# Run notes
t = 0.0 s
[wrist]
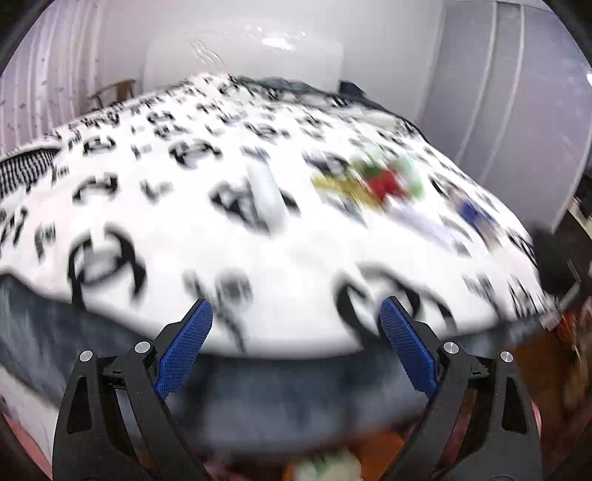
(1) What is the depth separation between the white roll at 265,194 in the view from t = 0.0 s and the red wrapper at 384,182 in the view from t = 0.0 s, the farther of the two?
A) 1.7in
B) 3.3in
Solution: B) 3.3in
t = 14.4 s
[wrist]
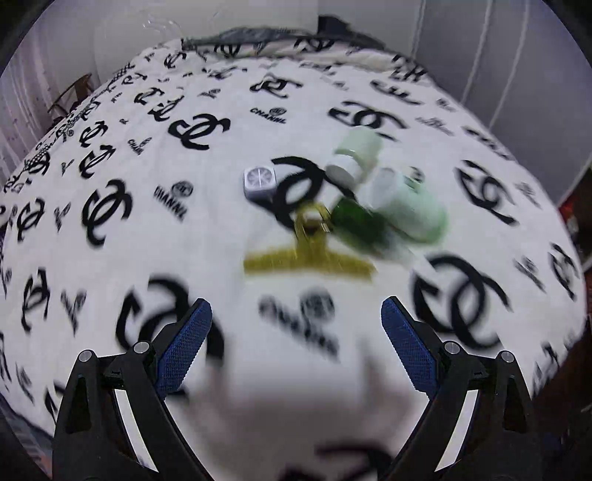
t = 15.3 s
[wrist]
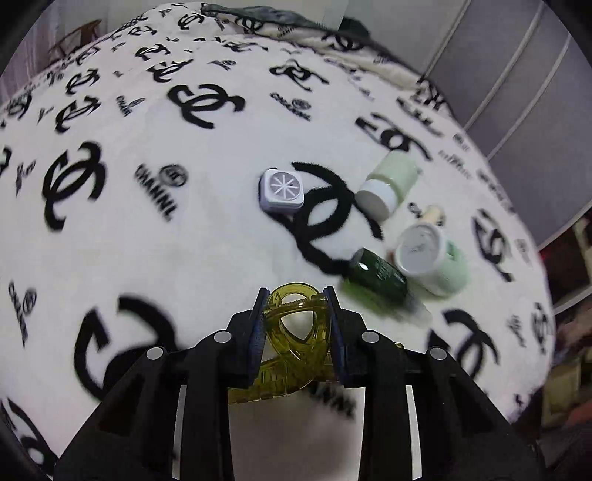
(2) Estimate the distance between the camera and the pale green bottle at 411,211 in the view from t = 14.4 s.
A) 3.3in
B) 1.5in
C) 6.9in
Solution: C) 6.9in
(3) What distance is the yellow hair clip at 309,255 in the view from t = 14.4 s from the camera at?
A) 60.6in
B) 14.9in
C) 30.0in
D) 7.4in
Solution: D) 7.4in
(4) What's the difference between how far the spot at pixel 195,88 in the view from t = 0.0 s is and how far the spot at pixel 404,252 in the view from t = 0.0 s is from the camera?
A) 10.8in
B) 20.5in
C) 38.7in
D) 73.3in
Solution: B) 20.5in
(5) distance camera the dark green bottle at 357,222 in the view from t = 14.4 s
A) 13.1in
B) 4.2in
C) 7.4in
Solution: C) 7.4in
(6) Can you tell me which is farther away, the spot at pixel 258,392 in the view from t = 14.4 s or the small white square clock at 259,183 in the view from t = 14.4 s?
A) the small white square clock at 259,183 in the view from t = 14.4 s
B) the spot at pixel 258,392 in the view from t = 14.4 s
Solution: A) the small white square clock at 259,183 in the view from t = 14.4 s
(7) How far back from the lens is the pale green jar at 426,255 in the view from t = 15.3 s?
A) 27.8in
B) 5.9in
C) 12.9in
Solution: B) 5.9in
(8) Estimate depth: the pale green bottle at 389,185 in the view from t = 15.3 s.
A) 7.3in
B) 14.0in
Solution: A) 7.3in
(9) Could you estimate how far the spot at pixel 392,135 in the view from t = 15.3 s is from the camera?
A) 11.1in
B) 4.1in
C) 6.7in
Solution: A) 11.1in
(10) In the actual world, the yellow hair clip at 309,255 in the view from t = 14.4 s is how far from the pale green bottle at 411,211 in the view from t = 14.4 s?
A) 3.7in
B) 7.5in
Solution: A) 3.7in
